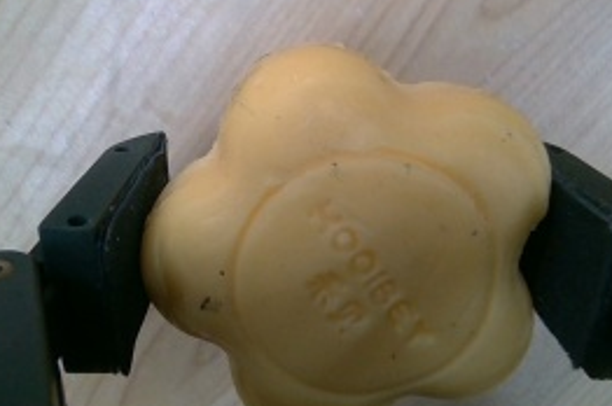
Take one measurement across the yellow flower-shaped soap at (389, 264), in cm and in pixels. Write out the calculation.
Actual span ≈ 5.6 cm
Endpoints: (163, 195), (532, 308)
Apparent span = √((532 - 163)² + (308 - 195)²) = 386 px
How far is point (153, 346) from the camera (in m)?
0.13
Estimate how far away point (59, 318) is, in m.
0.07
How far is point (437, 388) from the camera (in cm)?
7.1
